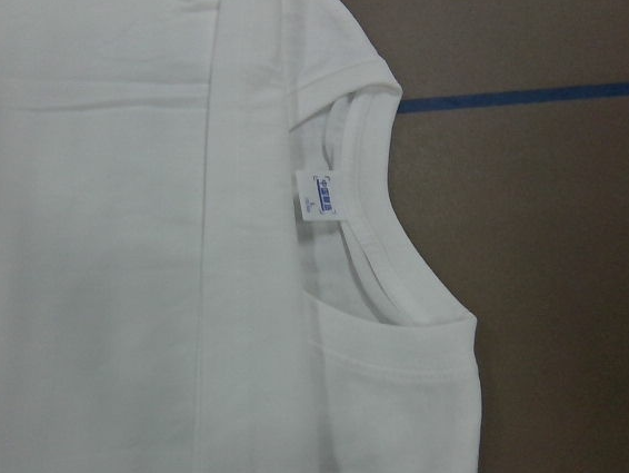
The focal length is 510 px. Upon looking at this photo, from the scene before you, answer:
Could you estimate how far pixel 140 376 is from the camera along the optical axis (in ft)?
0.773

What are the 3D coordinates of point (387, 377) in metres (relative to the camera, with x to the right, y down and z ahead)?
(0.033, 0.065, 0.236)

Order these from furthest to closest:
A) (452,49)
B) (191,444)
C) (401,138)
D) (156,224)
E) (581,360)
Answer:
(452,49), (401,138), (156,224), (581,360), (191,444)

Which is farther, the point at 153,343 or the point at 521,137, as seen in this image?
the point at 521,137

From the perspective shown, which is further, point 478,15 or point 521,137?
point 478,15

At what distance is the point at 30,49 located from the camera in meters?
0.328

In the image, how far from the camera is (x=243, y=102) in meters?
0.307

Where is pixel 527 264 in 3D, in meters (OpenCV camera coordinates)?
(0.110, 0.014, 0.266)

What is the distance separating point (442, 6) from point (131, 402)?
0.311 meters

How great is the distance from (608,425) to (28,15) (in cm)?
41.4

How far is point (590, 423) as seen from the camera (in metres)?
0.231

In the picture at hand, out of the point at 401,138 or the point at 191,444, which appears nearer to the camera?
the point at 191,444

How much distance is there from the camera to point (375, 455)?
22.2cm

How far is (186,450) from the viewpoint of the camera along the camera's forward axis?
0.728 ft

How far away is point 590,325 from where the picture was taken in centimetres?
25.1

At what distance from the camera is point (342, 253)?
0.262 meters

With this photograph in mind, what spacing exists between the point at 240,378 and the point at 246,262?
0.191ft

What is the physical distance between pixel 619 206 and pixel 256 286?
7.92 inches

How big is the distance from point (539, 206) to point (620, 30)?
15.7 centimetres

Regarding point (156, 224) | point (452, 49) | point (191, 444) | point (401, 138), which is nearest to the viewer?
point (191, 444)

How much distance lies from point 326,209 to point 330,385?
0.297ft

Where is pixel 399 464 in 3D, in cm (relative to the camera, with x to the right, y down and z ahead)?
(3.7, 9.8, 22.0)

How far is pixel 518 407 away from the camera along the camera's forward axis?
234mm
